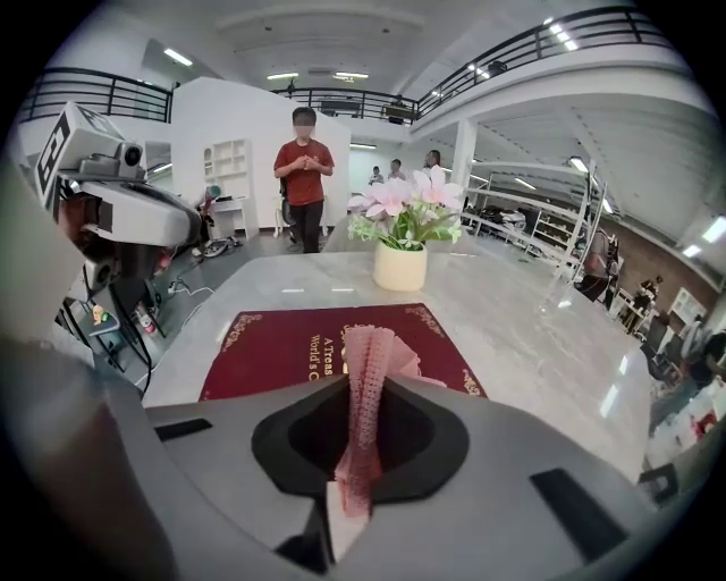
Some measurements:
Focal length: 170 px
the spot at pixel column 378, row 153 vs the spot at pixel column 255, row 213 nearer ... spot at pixel column 255, row 213
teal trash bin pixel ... not found
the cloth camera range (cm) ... 9
